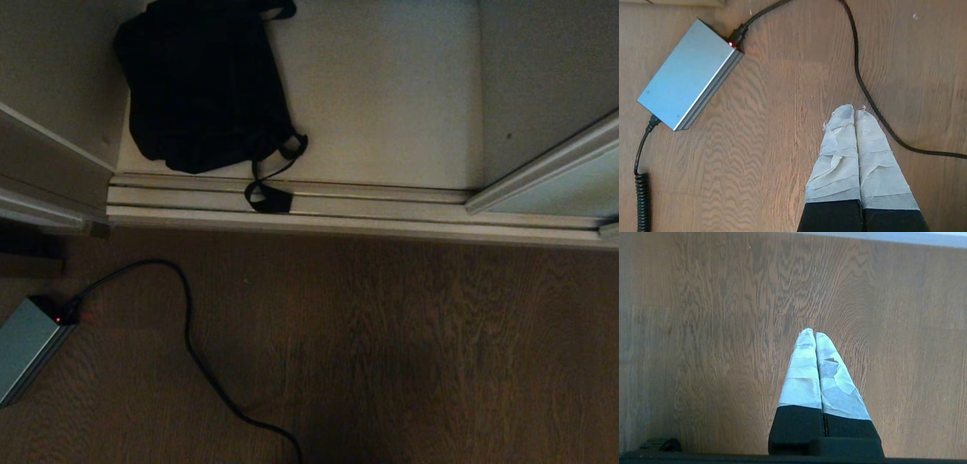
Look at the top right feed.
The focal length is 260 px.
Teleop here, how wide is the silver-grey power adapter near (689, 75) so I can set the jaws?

About 11.5 cm across.

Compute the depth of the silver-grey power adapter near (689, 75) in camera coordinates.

I'd estimate 52.7 cm.

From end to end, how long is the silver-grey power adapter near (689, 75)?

It measures roughly 21.8 cm.

